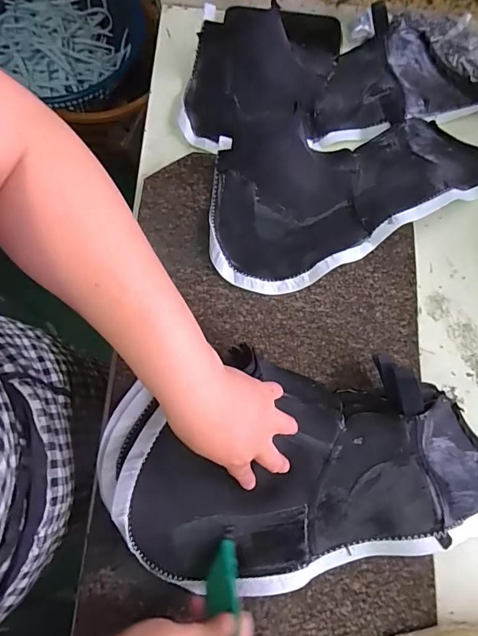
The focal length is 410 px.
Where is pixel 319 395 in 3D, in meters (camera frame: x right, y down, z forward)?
(0.087, 0.083, 0.433)

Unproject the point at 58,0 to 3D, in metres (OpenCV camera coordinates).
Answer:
(-0.558, -0.986, 1.301)

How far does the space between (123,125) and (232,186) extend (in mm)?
832

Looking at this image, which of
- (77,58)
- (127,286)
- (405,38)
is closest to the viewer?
(127,286)

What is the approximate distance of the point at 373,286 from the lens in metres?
0.483

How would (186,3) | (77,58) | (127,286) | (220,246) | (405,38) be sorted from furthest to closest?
(77,58) > (186,3) > (405,38) > (220,246) > (127,286)

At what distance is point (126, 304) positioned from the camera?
0.277 metres

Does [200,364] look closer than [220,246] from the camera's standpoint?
Yes

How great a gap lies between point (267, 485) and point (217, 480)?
0.164ft

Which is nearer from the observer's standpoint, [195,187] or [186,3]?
[195,187]

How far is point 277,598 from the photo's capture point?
0.390 meters

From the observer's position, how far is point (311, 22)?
0.625m

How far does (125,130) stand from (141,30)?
0.354 meters

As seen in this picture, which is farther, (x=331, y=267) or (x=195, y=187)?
(x=195, y=187)

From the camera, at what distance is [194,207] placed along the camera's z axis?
0.508 metres

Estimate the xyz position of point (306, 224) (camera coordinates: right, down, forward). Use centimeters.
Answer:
(8.4, -11.6, 50.0)

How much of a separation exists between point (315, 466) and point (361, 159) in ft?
1.298

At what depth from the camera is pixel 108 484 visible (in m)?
0.396

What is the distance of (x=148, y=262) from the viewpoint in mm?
285

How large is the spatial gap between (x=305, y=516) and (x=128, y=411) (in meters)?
0.205

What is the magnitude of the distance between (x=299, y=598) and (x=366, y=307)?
31.1cm

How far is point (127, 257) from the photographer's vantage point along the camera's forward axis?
27.6cm

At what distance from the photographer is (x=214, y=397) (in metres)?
0.311
